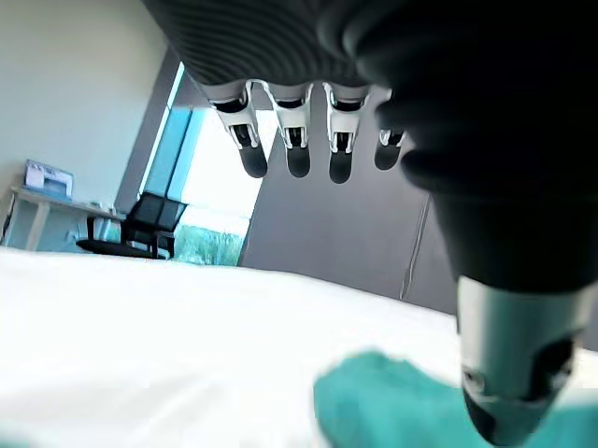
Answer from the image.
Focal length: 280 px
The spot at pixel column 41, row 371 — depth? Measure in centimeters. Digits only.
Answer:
14.2
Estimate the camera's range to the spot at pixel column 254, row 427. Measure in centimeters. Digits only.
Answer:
14.3
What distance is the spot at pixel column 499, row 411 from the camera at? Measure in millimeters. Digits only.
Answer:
70
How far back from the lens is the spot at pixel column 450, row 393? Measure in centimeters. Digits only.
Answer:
13.7
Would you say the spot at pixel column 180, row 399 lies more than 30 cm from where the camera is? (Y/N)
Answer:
N
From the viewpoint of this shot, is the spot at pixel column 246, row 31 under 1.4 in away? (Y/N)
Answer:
N
